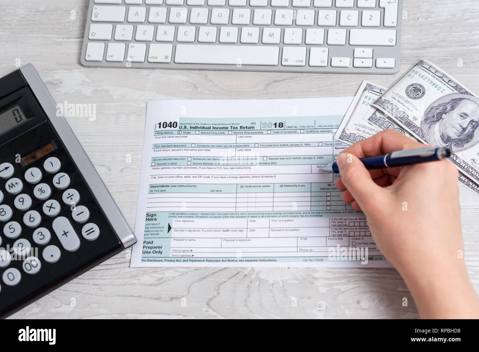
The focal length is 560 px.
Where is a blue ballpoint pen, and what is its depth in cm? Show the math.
Position in the image: (397, 159)
Edges: (320, 169), (450, 151)
Size in pixels = √((450 - 320)² + (169 - 151)²) = 131 px
Physical size ≈ 9.5 cm
Distance = focal length · physical size / size in pixels = 560 · 9.5 / 131 = 40.6 cm
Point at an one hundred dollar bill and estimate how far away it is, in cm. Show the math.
Position in the image: (357, 114)
Edges: (346, 143), (373, 83)
Size in pixels = √((373 - 346)² + (143 - 83)²) = 66 px
Physical size ≈ 5.7 cm
Distance = focal length · physical size / size in pixels = 560 · 5.7 / 66 = 48.4 cm
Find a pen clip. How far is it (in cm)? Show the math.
Position in the image: (413, 152)
Edges: (391, 154), (435, 150)
Size in pixels = √((435 - 391)² + (154 - 150)²) = 44 px
Physical size ≈ 3.2 cm
Distance = focal length · physical size / size in pixels = 560 · 3.2 / 44 = 40.7 cm
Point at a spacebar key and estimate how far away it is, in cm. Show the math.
Position in the image: (226, 54)
Edges: (175, 53), (278, 55)
Size in pixels = √((278 - 175)² + (55 - 53)²) = 103 px
Physical size ≈ 9.2 cm
Distance = focal length · physical size / size in pixels = 560 · 9.2 / 103 = 50.0 cm
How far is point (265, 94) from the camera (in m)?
0.499
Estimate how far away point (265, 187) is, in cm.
47.0
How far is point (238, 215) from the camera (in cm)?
46.5
